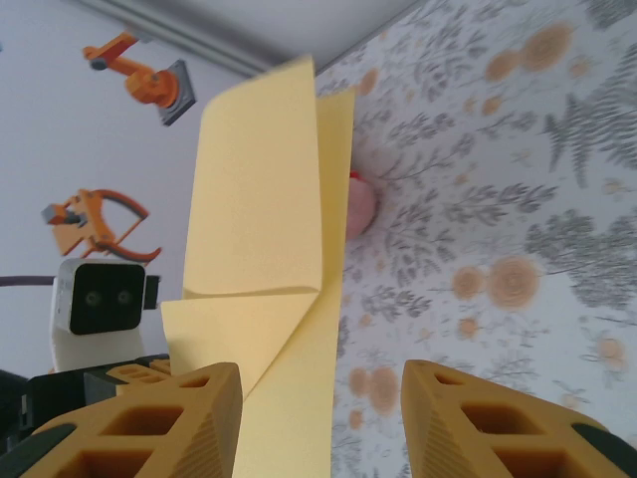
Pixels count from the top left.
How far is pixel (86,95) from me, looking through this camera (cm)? 64.3 cm
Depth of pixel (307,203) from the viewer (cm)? 16.2 cm
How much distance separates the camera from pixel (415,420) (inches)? 3.3 in
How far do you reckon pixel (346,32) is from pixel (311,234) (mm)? 598 mm
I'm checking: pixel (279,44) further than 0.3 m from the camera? yes
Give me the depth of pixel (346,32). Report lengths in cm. 64.8 cm
